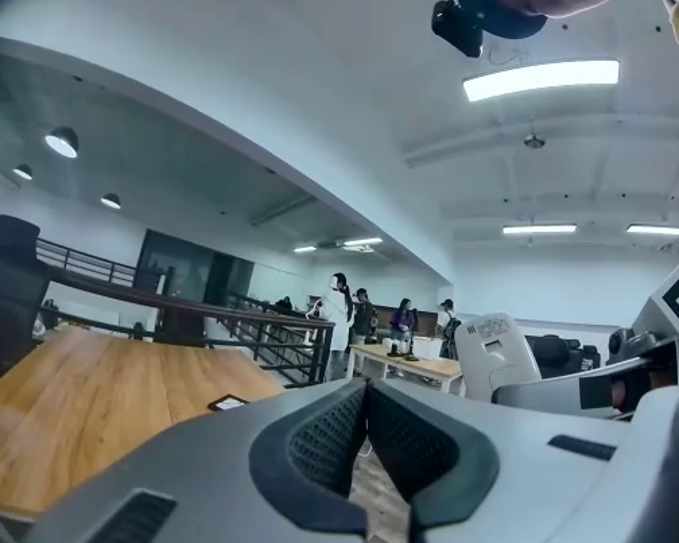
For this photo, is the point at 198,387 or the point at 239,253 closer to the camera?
the point at 198,387

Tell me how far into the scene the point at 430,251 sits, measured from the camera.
3.49 meters

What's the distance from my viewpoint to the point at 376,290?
5.77 meters

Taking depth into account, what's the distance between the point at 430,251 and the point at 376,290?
2.53 meters

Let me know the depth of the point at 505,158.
2.18 meters

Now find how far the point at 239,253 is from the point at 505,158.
6.77 meters

